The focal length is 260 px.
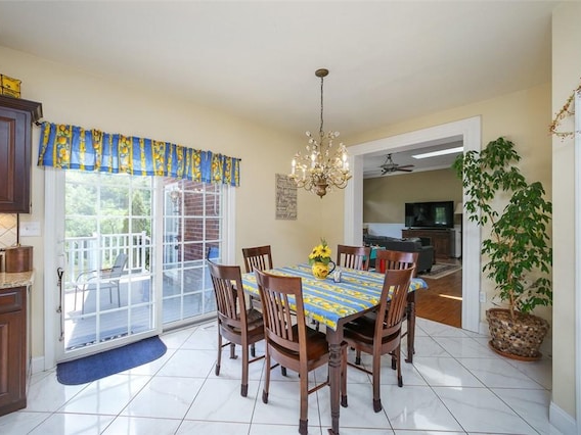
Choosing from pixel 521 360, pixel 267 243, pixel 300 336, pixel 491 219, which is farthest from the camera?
pixel 267 243

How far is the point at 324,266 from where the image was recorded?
2428 millimetres

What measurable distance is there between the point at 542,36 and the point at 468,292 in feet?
8.43

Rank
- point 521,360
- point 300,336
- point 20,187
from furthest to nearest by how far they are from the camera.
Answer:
point 521,360 → point 20,187 → point 300,336

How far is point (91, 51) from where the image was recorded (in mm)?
2098

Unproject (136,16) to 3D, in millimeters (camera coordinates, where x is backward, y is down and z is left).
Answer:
(-1746, -1394, 1072)

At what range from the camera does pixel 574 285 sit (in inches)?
64.1

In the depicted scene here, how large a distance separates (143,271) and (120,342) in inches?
29.2

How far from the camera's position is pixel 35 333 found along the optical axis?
6.96 feet

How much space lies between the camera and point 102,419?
66.1 inches

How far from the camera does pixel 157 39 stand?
1.97 metres

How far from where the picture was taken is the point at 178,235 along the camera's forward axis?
121 inches

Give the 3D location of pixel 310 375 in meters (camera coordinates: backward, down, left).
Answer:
(-2.25, 1.39, -0.17)

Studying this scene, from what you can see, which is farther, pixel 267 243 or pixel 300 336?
pixel 267 243

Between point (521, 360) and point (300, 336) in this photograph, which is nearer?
point (300, 336)

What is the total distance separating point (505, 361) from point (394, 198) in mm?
7595

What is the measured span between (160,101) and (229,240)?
1838mm

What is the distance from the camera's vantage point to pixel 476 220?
9.81 ft

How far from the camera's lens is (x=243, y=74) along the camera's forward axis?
2.45 meters

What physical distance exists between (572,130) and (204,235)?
3.38m

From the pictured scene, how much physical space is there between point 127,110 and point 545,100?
4.31 m

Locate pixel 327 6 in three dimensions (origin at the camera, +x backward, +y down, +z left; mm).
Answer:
(-1695, -1387, -242)

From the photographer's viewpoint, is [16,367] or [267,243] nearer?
[16,367]
